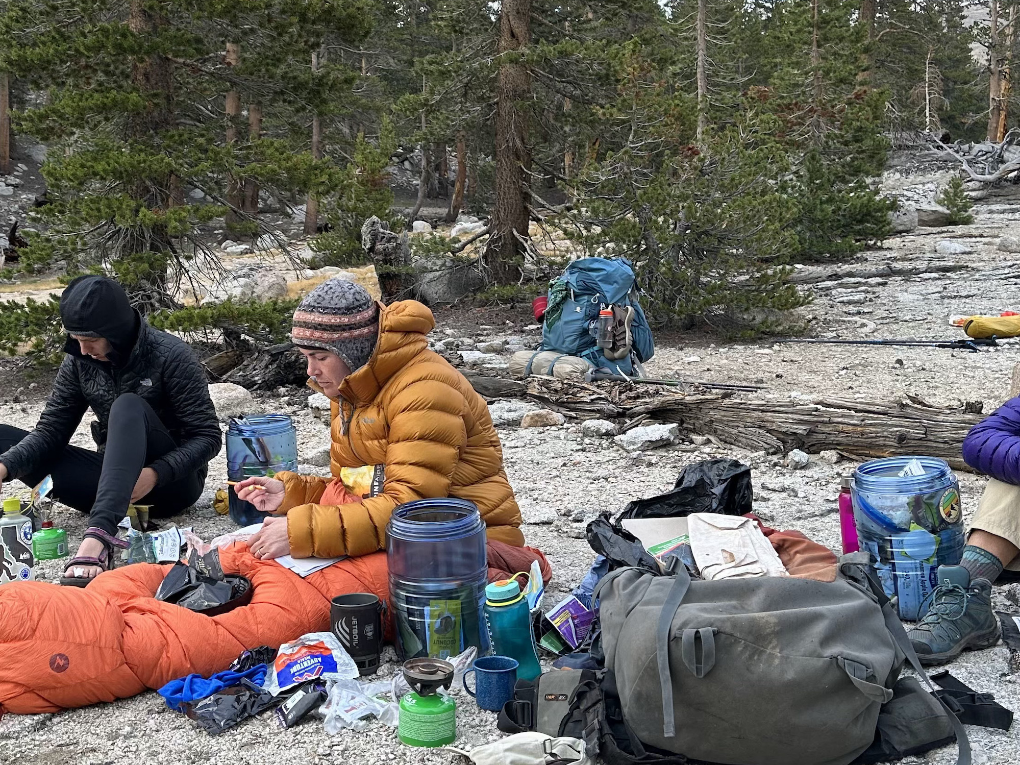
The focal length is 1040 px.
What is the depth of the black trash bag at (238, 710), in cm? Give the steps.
Opposite edges: (207, 732), (283, 697)
Actual size ≈ 27.7 cm
Size in pixels = √((283 - 207)² + (732 - 697)²) = 84 px
Depth = focal length · actual size / size in pixels = 1040 · 27.7 / 84 = 343.0 cm
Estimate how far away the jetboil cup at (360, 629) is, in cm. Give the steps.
Opposite edges: (363, 592), (362, 675)
Actual size ≈ 28.7 cm
Size in pixels = √((363 - 362)² + (675 - 592)²) = 83 px
Depth = focal length · actual size / size in pixels = 1040 · 28.7 / 83 = 359.6 cm
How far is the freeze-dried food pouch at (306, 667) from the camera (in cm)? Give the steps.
Opposite edges: (264, 686), (357, 667)
Actual size ≈ 32.5 cm
Size in pixels = √((357 - 264)² + (686 - 667)²) = 95 px
Depth = focal length · actual size / size in pixels = 1040 · 32.5 / 95 = 355.8 cm
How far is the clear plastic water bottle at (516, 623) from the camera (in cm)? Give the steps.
Opposite edges: (501, 580), (520, 678)
Actual size ≈ 33.5 cm
Size in pixels = √((520 - 501)² + (678 - 580)²) = 100 px
Depth = focal length · actual size / size in pixels = 1040 · 33.5 / 100 = 348.4 cm
